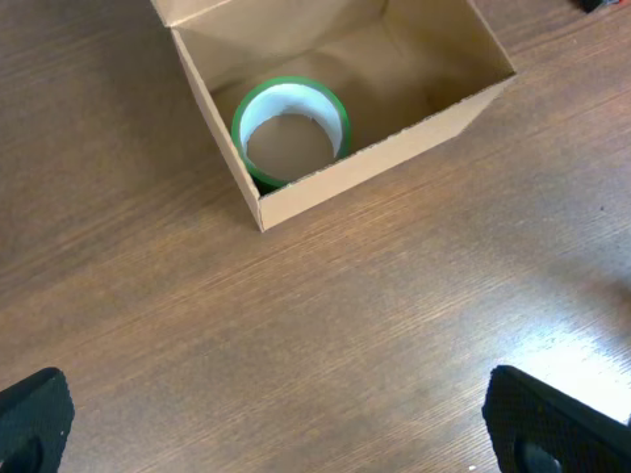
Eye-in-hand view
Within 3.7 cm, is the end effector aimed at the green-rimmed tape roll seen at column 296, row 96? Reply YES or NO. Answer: YES
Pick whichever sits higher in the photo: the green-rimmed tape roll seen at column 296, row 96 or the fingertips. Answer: The green-rimmed tape roll seen at column 296, row 96 is higher in the photo.
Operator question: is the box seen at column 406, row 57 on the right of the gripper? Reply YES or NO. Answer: YES
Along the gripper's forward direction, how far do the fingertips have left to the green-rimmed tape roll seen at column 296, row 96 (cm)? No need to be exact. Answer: 30 cm ahead.
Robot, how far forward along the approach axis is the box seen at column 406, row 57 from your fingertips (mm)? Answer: 348 mm forward.
